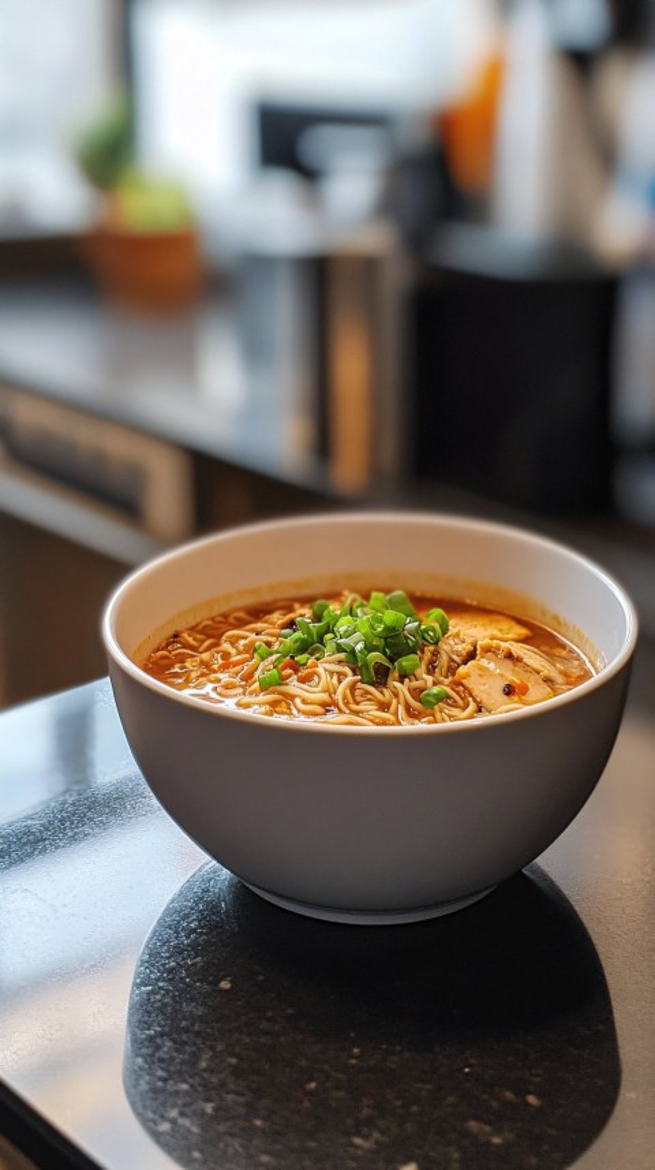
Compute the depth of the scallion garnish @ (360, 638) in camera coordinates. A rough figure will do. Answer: 69 centimetres
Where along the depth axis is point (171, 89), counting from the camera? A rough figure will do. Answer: 297 centimetres
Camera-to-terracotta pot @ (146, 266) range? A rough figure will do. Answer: 248 centimetres
